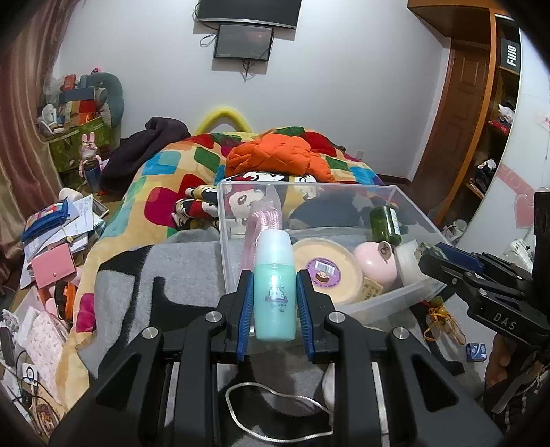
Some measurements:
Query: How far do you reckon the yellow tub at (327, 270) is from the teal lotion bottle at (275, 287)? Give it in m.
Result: My estimate is 0.067 m.
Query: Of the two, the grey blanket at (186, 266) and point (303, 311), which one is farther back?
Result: The grey blanket at (186, 266).
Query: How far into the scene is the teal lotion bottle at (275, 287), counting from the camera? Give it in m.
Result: About 0.106 m.
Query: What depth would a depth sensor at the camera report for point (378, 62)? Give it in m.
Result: Close to 1.330 m.
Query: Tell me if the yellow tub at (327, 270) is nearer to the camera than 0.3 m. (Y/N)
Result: Y.
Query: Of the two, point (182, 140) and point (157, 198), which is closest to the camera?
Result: Going with point (157, 198).
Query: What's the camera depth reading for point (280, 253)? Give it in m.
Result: 0.121 m from the camera.
